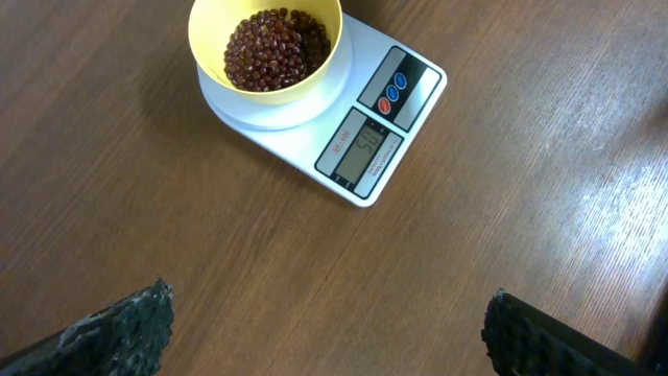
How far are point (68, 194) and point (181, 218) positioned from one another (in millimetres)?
119

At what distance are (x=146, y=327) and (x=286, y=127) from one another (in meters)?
0.234

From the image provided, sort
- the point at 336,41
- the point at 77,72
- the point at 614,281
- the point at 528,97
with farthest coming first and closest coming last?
the point at 77,72 → the point at 528,97 → the point at 614,281 → the point at 336,41

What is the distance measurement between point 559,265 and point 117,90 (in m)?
0.459

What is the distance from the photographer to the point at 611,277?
11.41 inches

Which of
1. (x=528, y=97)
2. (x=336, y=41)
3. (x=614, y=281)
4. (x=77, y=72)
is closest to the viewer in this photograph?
(x=336, y=41)

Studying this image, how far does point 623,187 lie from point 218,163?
0.376 meters

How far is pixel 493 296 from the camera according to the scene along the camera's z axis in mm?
291

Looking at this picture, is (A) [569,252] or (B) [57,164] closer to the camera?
(A) [569,252]

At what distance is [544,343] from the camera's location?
2.90 inches

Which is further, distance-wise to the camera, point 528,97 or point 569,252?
point 528,97

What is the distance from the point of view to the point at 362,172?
301 millimetres

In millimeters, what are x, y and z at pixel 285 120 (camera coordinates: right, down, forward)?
(-43, -59, 296)

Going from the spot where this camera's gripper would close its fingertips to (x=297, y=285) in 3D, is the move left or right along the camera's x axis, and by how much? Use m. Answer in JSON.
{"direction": "left", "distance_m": 0.032}

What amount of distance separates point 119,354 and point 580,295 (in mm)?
340

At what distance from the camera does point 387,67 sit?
12.43 inches

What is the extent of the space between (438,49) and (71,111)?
0.383m

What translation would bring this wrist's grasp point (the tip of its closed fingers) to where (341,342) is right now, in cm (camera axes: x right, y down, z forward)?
(0.7, 9.7, 19.4)

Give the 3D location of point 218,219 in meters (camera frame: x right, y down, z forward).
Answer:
(-0.108, 0.029, 0.316)

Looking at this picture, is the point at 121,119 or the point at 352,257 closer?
the point at 352,257

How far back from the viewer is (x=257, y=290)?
0.987ft

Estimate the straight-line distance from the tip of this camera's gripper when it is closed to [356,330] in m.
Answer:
0.215

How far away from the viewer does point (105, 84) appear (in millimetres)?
352

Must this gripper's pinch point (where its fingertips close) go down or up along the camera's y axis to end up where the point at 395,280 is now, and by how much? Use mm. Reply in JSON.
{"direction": "down", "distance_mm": 46}

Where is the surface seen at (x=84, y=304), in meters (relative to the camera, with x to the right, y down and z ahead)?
(-0.229, 0.105, 0.306)

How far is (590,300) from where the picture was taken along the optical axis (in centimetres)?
28.7

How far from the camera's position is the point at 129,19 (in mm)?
367
